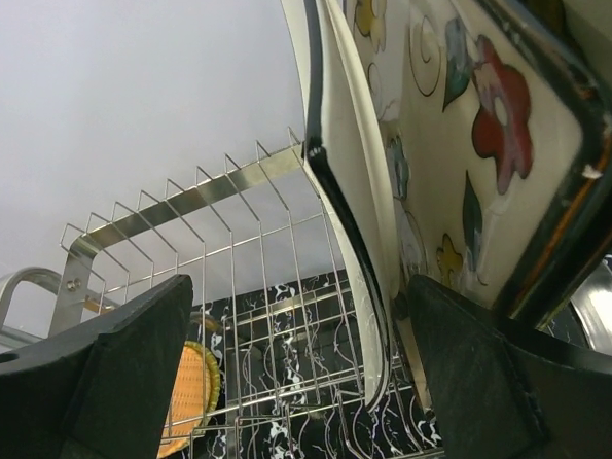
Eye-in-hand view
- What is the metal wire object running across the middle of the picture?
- A dish rack
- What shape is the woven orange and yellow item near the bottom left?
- It looks round.
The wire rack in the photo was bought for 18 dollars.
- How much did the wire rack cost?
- 18 dollars
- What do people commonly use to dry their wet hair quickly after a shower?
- A hair dryer
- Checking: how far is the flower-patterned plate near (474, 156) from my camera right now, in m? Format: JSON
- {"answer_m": 0.124}
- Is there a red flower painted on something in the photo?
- Yes, there is a red flower painted on the cream-coloured dishware.
